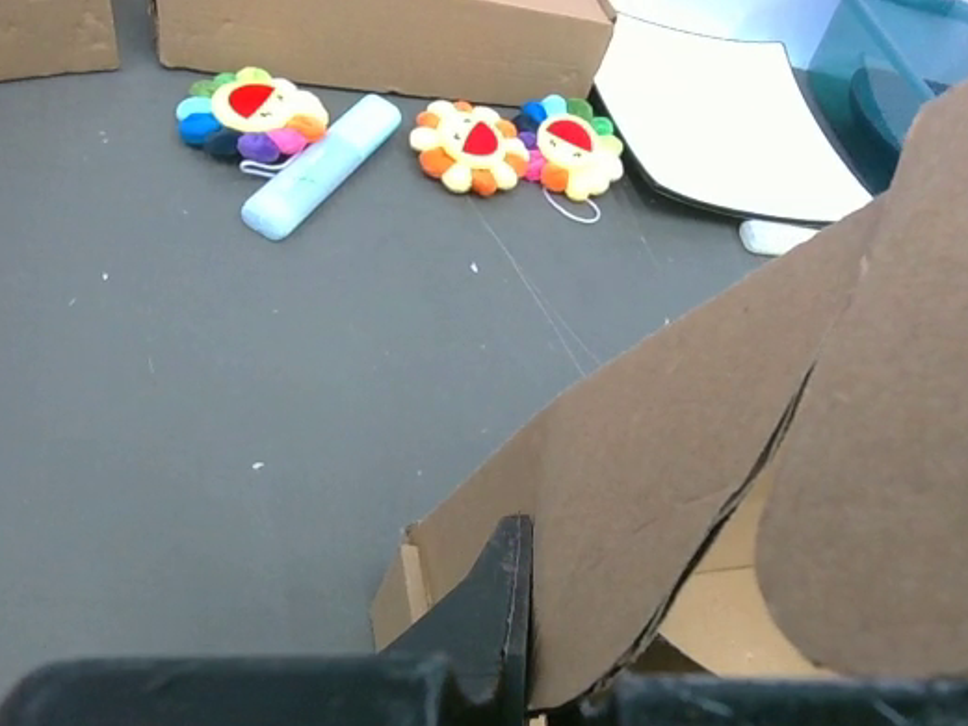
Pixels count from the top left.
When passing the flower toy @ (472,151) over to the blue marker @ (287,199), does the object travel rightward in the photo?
no
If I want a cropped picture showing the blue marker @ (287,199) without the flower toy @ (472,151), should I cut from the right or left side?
right
